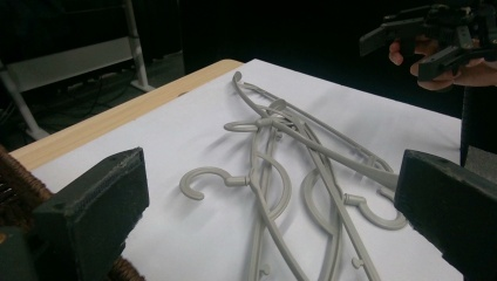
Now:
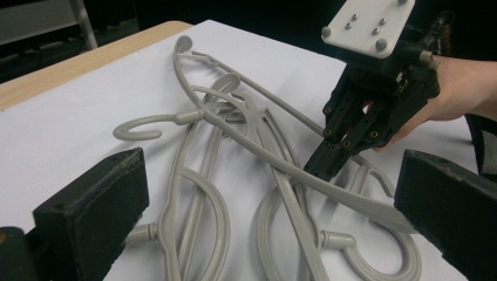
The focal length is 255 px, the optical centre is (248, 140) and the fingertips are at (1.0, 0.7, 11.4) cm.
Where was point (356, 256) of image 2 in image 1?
[367, 209]
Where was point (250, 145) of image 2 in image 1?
[303, 140]
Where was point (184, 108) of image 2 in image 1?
[248, 120]
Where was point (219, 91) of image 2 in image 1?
[274, 109]
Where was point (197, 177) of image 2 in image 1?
[267, 157]
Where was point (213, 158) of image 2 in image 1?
[272, 149]
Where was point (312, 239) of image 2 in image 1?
[339, 197]
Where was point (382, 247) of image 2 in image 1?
[384, 205]
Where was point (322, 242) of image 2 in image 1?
[344, 200]
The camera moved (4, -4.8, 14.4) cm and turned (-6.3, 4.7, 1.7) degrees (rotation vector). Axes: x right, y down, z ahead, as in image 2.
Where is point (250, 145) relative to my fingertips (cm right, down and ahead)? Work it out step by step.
Match in image 1: (303, 140)
Lens distortion: small
With the camera's turn undone = (303, 140) rotated by (6.3, -4.7, -1.7) degrees = (281, 111)
Disparity in y = 111 − 145 = -34 px
Pixels from centre = 111 − 140 = -29 px
Depth = (focal length × move down − pixels from centre × move ahead) / disparity = (255 × (-4.8) − (-29) × 14.4) / (-34) = (-1224 − (-417.6)) / (-34) = -806.4 / (-34) = 23.7 cm
Right of the camera = (x − centre x) × depth / focal length = (250 − 248) × 23.7 / 255 = 0.2 cm
Down from the camera = (y − centre y) × depth / focal length = (145 − 140) × 23.7 / 255 = 0.5 cm
Offset = (right, down, depth) − fingertips = (0.2, 0.5, 23.7) − (1.0, 0.7, 11.4) = (-0.8, -0.2, 12.3) cm
Would closing now pinch that exact spot? no
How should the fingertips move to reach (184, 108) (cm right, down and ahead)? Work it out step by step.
Match in image 1: (248, 120)
Lens distortion: small
With the camera's turn undone = (248, 120) rotated by (6.3, -4.7, -1.7) degrees = (226, 92)
Disparity in x = 226 − 184 = 42 px
Pixels from centre = 226 − 248 = -22 px
Depth = (focal length × move right − pixels from centre × move ahead) / disparity = (255 × 4 − (-22) × 14.4) / 42 = (1020 − (-316.8)) / 42 = 1336.8 / 42 = 31.8 cm
Right of the camera = (x − centre x) × depth / focal length = (184 − 248) × 31.8 / 255 = -8.0 cm
Down from the camera = (y − centre y) × depth / focal length = (108 − 140) × 31.8 / 255 = -4.0 cm
Offset = (right, down, depth) − fingertips = (-8.0, -4.0, 31.8) − (1.0, 0.7, 11.4) = (-9.0, -4.7, 20.4) cm
Would closing now pinch that exact spot? no
